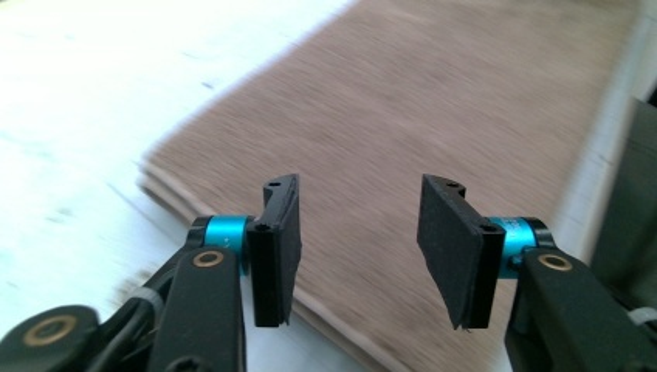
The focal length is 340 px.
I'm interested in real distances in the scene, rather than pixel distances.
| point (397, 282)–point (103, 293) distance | 0.144 metres |
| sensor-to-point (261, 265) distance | 0.076 metres |
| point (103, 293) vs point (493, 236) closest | point (493, 236) |
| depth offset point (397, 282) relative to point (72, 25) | -0.141 metres |
